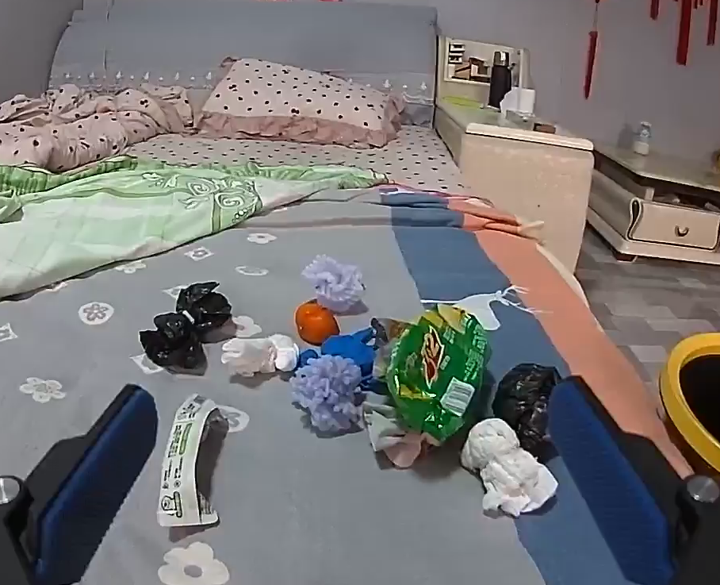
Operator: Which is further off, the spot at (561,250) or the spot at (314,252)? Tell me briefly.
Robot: The spot at (561,250) is the farther one.
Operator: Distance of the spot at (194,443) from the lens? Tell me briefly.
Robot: Depth: 1.1 ft.
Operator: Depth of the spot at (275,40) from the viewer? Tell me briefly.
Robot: Somewhere near 6.7 ft.
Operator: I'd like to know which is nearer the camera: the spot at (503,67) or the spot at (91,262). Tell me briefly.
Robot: I'd say the spot at (91,262).
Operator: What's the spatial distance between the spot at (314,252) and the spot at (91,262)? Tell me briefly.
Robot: 1.1 ft
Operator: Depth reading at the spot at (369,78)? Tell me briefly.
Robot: Its depth is about 6.7 ft.
